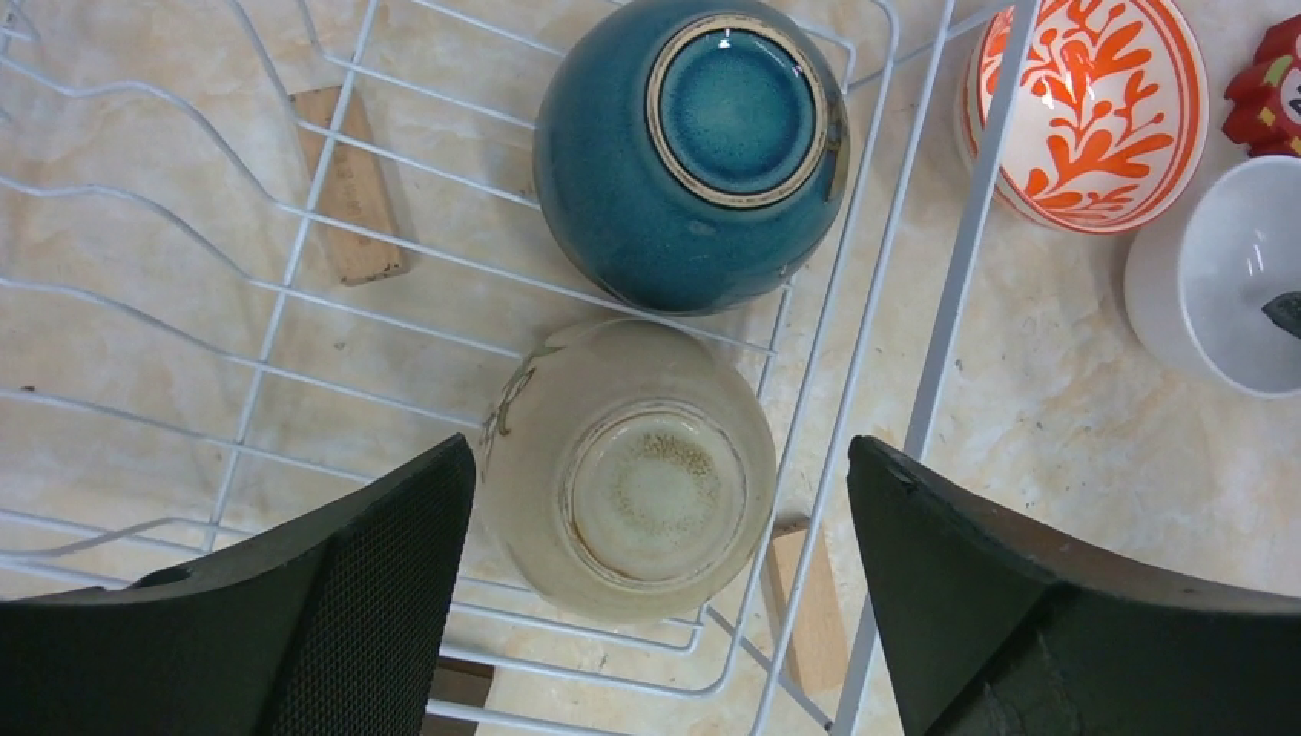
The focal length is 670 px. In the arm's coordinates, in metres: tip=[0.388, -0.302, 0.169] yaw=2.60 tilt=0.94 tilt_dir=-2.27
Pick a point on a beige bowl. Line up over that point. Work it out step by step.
Beige bowl: at (629, 459)
Going straight down, the gripper lands at: (624, 441)
Offset right in the picture ≈ 0.002 m
Offset up in the picture ≈ -0.006 m
Picture right, in the arm's axes = (cos(yaw), sin(yaw)) = (cos(2.60), sin(2.60)) = (-0.857, 0.516)
Picture up, in the arm's axes = (-sin(yaw), cos(yaw)) = (-0.516, -0.857)
Move = offset right × picture right + offset up × picture up = 0.002 × (-0.857, 0.516) + (-0.006) × (-0.516, -0.857) = (0.001, 0.006) m
Target = tip + move = (0.388, -0.302) + (0.001, 0.006) = (0.389, -0.296) m
Length of the move = √(0.001² + 0.006²) = 0.006 m
Lined up already (within 0.02 m)? 0.006 < 0.02, so yes
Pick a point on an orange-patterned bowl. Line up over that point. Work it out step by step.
Orange-patterned bowl: at (1103, 146)
Going straight down, the gripper lands at: (624, 441)
Offset right in the picture ≈ 0.241 m
Offset up in the picture ≈ 0.135 m
Picture right, in the arm's axes = (cos(yaw), sin(yaw)) = (cos(2.60), sin(2.60)) = (-0.857, 0.516)
Picture up, in the arm's axes = (-sin(yaw), cos(yaw)) = (-0.516, -0.857)
Move = offset right × picture right + offset up × picture up = 0.241 × (-0.857, 0.516) + 0.135 × (-0.516, -0.857) = (-0.276, 0.009) m
Target = tip + move = (0.388, -0.302) + (-0.276, 0.009) = (0.112, -0.293) m
Length of the move = √((-0.276)² + 0.009²) = 0.276 m
Lined up already (within 0.02 m)? 0.276 ≥ 0.02, so no
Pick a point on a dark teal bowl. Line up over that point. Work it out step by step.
Dark teal bowl: at (692, 137)
Going straight down, the gripper lands at: (624, 441)
Offset right in the picture ≈ 0.020 m
Offset up in the picture ≈ 0.095 m
Picture right, in the arm's axes = (cos(yaw), sin(yaw)) = (cos(2.60), sin(2.60)) = (-0.857, 0.516)
Picture up, in the arm's axes = (-sin(yaw), cos(yaw)) = (-0.516, -0.857)
Move = offset right × picture right + offset up × picture up = 0.020 × (-0.857, 0.516) + 0.095 × (-0.516, -0.857) = (-0.066, -0.071) m
Target = tip + move = (0.388, -0.302) + (-0.066, -0.071) = (0.322, -0.373) m
Length of the move = √((-0.066)² + (-0.071)²) = 0.097 m
Lined up already (within 0.02 m)? 0.097 ≥ 0.02, so no
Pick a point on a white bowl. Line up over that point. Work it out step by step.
White bowl: at (1212, 264)
Going straight down, the gripper lands at: (624, 441)
Offset right in the picture ≈ 0.333 m
Offset up in the picture ≈ 0.087 m
Picture right, in the arm's axes = (cos(yaw), sin(yaw)) = (cos(2.60), sin(2.60)) = (-0.857, 0.516)
Picture up, in the arm's axes = (-sin(yaw), cos(yaw)) = (-0.516, -0.857)
Move = offset right × picture right + offset up × picture up = 0.333 × (-0.857, 0.516) + 0.087 × (-0.516, -0.857) = (-0.330, 0.097) m
Target = tip + move = (0.388, -0.302) + (-0.330, 0.097) = (0.058, -0.205) m
Length of the move = √((-0.330)² + 0.097²) = 0.344 m
Lined up already (within 0.02 m)? 0.344 ≥ 0.02, so no
